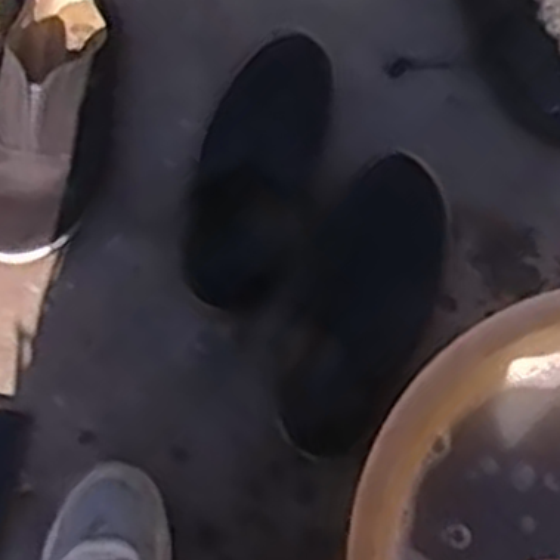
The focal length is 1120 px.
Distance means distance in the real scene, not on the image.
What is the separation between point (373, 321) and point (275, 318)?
8.3 cm

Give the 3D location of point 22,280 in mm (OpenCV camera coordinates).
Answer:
(-223, 0, 973)

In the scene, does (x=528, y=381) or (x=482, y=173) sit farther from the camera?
(x=482, y=173)

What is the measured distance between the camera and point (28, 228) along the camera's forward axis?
96.7cm

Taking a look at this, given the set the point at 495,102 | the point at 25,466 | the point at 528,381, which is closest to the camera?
the point at 528,381

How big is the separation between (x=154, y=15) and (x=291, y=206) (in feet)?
0.822

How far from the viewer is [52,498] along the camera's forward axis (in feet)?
3.008

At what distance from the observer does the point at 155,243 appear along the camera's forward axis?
0.980 metres

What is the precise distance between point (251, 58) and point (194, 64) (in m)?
0.062

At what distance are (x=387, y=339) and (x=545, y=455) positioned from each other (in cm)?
18.3

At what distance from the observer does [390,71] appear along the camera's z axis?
1.031m

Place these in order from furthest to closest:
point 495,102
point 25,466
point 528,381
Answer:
point 495,102 → point 25,466 → point 528,381

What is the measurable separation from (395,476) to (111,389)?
282 millimetres

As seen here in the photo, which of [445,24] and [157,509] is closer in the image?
[157,509]

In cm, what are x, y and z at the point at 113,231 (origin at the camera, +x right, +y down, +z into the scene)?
(-14.7, -4.3, 98.5)

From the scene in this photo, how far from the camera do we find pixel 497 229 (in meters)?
0.974

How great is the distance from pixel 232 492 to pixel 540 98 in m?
0.432

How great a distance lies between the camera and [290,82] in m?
0.994

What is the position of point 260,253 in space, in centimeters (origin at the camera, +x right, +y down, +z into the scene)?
(-1.6, -2.3, 95.8)

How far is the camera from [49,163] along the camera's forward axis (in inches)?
38.16

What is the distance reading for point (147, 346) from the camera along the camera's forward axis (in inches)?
37.39

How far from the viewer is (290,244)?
3.159 feet

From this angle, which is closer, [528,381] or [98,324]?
[528,381]
